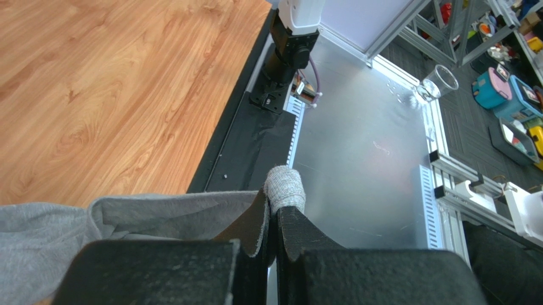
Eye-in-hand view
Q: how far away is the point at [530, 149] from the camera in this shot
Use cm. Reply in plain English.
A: Looking through the camera, the point at [530, 149] is about 294.5 centimeters away.
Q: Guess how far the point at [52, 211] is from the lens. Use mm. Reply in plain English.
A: The camera is separated from the point at [52, 211] by 306 millimeters.
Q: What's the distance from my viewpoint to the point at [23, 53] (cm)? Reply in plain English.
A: From the viewpoint of this photo, the point at [23, 53] is 39.2 centimeters away.
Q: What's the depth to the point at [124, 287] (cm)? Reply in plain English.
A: The point at [124, 287] appears at a camera distance of 3.1 centimeters.
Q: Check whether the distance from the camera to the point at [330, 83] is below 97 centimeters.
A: yes
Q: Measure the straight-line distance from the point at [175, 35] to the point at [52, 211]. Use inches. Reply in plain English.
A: Taking depth into account, the point at [175, 35] and the point at [52, 211] are 14.9 inches apart.
